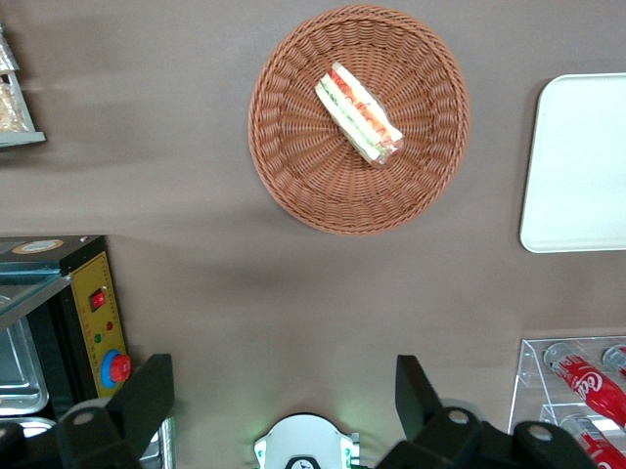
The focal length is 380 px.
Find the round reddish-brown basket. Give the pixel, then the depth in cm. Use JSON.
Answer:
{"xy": [293, 166], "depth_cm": 56.1}

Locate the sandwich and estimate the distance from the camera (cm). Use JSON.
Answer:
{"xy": [358, 112], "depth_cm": 46.0}

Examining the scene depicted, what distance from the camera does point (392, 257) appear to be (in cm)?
61.9

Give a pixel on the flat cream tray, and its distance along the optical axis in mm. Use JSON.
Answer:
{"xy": [577, 166], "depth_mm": 574}

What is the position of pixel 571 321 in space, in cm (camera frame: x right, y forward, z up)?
(44.8, 66.0, -14.4)

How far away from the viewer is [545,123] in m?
0.554

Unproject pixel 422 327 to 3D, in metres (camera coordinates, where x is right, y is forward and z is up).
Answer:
(0.185, 0.660, -0.154)

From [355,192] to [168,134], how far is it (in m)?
0.289

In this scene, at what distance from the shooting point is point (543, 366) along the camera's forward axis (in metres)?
0.683

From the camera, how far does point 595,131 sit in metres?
0.559

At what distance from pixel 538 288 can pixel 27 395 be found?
822 millimetres

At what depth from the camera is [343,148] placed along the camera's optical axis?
21.89 inches

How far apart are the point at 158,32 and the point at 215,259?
335mm

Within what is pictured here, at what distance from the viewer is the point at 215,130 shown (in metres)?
0.554

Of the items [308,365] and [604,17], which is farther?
[308,365]

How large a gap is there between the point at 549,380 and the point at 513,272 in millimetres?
236

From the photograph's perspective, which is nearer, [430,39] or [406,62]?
[430,39]

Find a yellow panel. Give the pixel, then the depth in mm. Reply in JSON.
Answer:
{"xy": [92, 304], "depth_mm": 552}

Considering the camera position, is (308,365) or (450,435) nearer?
(450,435)

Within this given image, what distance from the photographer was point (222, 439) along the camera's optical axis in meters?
0.731

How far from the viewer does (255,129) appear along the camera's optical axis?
50.2cm
